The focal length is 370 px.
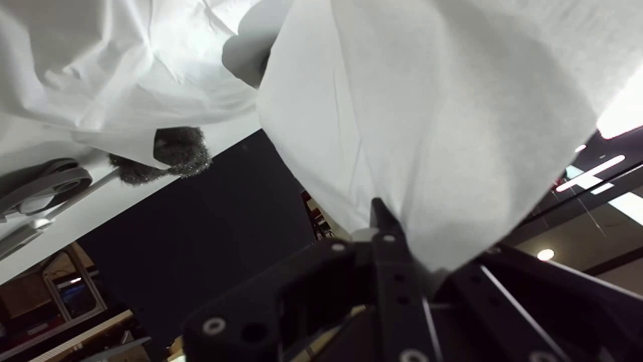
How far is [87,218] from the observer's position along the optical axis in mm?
529

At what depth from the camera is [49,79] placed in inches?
6.94

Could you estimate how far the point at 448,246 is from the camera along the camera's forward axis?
0.118m

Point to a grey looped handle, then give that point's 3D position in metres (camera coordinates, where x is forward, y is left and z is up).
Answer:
[56,184], at (0.353, 0.256, -0.001)

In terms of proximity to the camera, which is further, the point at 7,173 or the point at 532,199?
the point at 7,173

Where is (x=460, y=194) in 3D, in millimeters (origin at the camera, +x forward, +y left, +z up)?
(117, -44, -4)

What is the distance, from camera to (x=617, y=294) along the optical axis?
0.329 ft

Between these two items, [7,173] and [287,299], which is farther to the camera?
[7,173]

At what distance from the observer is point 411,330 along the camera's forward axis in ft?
0.252

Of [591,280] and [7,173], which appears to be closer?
[591,280]

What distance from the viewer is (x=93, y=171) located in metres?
0.409

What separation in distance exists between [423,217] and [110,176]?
0.429 metres

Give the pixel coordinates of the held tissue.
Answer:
(426,110)

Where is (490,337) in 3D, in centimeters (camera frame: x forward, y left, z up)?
(7.9, -3.6, -3.3)

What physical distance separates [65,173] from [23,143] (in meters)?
0.061

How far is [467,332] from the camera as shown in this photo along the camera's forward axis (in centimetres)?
8.8

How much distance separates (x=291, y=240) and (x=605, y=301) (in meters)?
0.613

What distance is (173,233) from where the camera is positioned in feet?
2.191

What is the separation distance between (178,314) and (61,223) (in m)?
0.275
